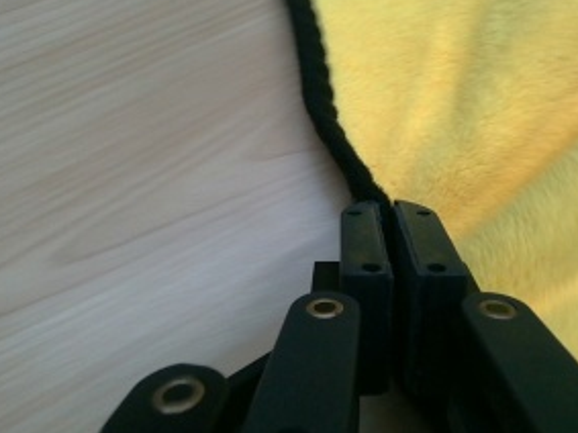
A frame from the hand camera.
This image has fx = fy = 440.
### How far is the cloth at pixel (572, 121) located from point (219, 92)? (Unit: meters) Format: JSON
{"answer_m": 0.111}

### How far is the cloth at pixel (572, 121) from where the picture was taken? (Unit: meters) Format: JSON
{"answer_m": 0.121}

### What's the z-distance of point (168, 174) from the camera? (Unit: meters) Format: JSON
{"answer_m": 0.136}

